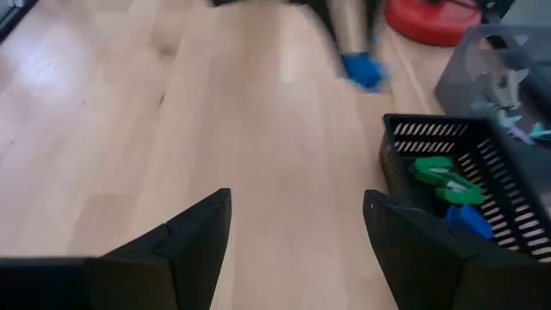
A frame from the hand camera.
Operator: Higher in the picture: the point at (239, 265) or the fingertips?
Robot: the fingertips
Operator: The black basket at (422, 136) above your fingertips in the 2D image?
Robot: yes
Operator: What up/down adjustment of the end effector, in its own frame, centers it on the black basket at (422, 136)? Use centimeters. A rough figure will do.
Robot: down by 3 cm
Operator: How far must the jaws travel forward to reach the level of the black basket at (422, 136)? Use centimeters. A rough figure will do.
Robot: about 18 cm
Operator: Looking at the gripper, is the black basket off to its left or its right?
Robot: right
